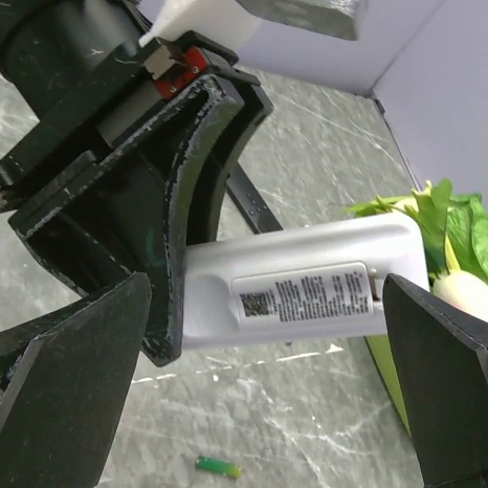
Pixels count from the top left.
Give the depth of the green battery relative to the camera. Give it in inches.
That's 14.9 inches.
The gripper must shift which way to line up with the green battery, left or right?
Left, judging by the image.
